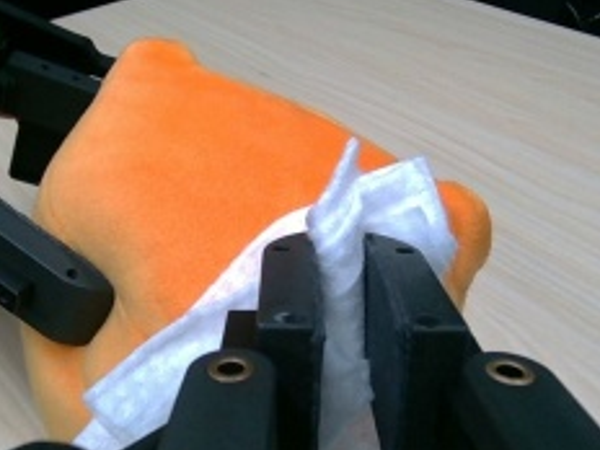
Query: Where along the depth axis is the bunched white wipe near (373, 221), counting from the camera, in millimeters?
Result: 113 mm
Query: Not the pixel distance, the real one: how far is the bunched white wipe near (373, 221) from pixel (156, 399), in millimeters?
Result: 53 mm
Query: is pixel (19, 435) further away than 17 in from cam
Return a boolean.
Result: False
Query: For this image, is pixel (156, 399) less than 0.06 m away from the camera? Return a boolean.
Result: False
